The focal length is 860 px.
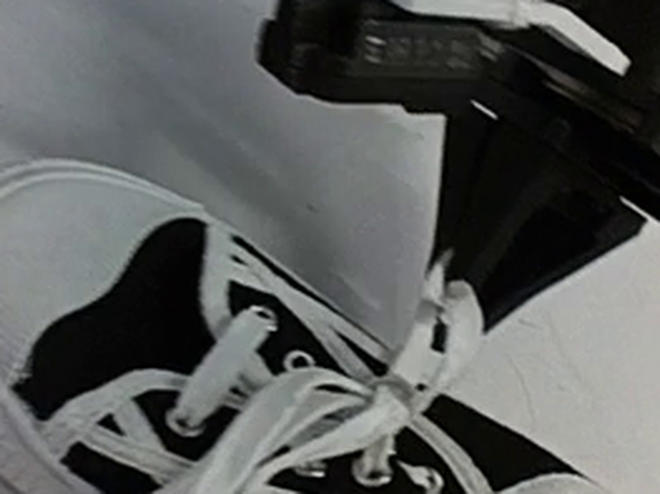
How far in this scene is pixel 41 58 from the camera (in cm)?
27.8

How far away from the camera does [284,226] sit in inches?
11.73

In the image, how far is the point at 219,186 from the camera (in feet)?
0.956

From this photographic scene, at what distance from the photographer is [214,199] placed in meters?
0.287

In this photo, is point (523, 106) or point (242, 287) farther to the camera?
point (523, 106)

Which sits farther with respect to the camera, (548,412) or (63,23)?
(548,412)

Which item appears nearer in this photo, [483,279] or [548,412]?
[483,279]

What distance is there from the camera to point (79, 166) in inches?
8.62

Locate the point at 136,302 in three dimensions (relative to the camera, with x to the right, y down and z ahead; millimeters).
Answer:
(-47, 14, 207)

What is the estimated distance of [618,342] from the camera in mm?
362

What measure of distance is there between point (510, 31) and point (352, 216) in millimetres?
98

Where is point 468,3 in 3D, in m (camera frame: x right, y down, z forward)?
(0.034, -0.058, 0.200)

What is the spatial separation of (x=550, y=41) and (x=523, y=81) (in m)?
0.015

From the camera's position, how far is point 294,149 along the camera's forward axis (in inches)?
12.56

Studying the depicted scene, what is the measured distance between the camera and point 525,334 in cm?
33.3

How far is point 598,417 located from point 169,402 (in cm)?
20.5

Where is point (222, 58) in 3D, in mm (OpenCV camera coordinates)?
(-42, -73, 323)

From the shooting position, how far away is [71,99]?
27.6 cm

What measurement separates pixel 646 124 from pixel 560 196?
54 millimetres

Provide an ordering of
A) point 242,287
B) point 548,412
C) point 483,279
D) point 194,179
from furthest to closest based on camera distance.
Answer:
point 548,412
point 194,179
point 483,279
point 242,287

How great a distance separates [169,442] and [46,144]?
0.123 metres

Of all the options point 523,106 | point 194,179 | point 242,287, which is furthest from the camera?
point 194,179

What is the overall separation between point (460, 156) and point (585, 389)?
13.0 cm
